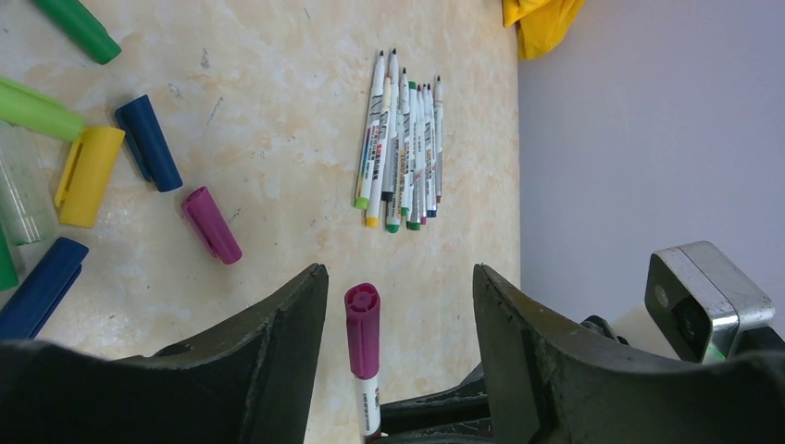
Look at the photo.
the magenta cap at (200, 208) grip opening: 14 mm
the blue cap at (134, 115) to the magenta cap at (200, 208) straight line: 49 mm
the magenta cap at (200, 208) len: 41 mm
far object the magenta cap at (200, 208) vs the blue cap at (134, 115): The magenta cap
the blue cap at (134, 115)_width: 15 mm
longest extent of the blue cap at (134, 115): 39 mm
